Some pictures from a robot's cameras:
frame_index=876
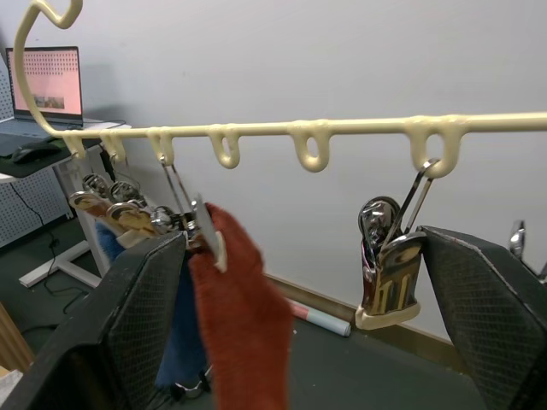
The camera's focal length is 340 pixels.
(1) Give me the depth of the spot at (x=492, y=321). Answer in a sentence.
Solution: From the lens, the spot at (x=492, y=321) is about 7.0 cm away.
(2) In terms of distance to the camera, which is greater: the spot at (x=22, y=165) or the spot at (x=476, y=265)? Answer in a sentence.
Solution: Of the spot at (x=22, y=165) and the spot at (x=476, y=265), the more distant from the viewpoint is the spot at (x=22, y=165).
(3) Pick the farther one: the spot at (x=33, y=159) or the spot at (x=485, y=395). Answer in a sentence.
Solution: Of the two, the spot at (x=33, y=159) and the spot at (x=485, y=395), the farther is the spot at (x=33, y=159).
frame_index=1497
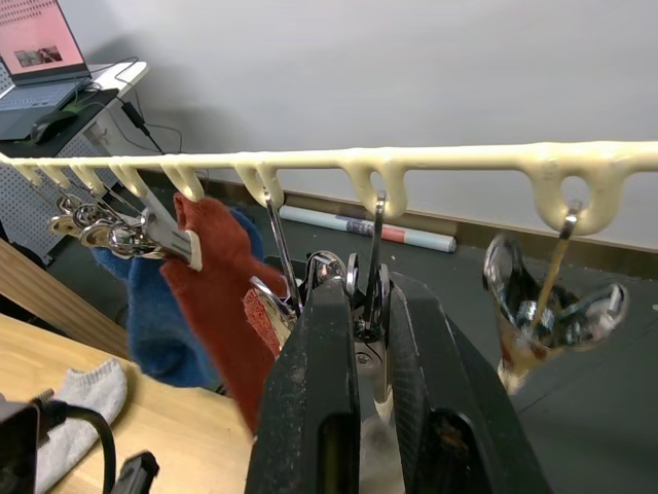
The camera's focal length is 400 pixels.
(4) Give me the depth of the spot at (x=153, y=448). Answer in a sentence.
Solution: The distance between the camera and the spot at (x=153, y=448) comes out to 37.2 cm.
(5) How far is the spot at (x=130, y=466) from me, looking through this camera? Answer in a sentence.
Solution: Measured from the camera, the spot at (x=130, y=466) is 15.9 cm away.
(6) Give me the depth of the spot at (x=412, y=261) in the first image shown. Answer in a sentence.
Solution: The camera sees the spot at (x=412, y=261) in the first image shown at a depth of 10.6 cm.
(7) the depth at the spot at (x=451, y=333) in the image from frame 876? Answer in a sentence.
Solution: Judging by eye, the spot at (x=451, y=333) in the image from frame 876 is 8.6 cm from the camera.
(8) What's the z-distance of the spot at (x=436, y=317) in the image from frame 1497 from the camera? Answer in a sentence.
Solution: Seen from the camera, the spot at (x=436, y=317) in the image from frame 1497 lies at a depth of 7.7 cm.
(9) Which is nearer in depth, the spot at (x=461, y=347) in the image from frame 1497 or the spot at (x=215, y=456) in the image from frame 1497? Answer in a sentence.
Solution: Checking the spot at (x=461, y=347) in the image from frame 1497 against the spot at (x=215, y=456) in the image from frame 1497, the one with less depth is the spot at (x=461, y=347) in the image from frame 1497.
